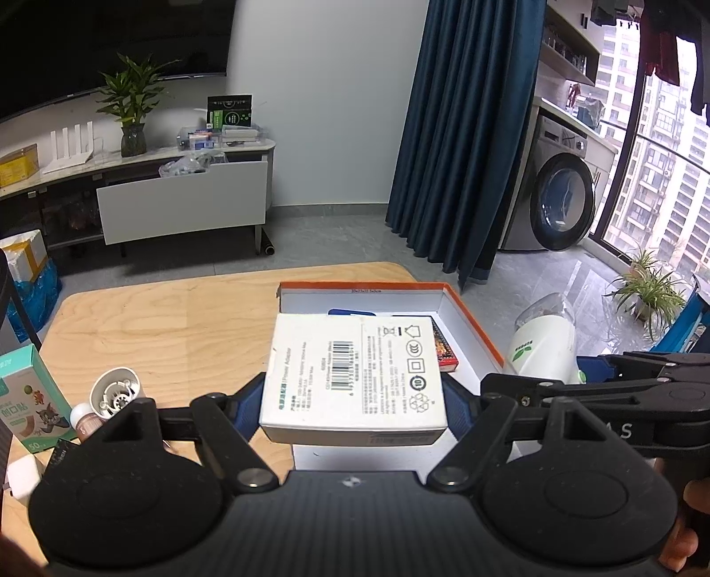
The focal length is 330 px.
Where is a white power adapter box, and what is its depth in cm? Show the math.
Pixel: (355, 373)
Edges: (265, 378), (441, 381)
Size in the image = √((441 - 265)² + (381 - 378)²) = 176 px
True size ≈ 7.3 cm
Depth = focal length × true size / size in the image = 330 × 7.3 / 176 = 13.7 cm
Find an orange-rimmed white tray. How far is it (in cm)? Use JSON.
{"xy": [471, 320], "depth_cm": 39.7}
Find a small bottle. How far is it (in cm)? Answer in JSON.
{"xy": [87, 420], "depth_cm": 20.8}
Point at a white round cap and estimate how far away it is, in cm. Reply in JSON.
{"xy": [116, 393], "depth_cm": 22.9}
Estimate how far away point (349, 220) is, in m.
1.764
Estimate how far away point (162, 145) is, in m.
1.136
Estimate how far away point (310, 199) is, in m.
1.679
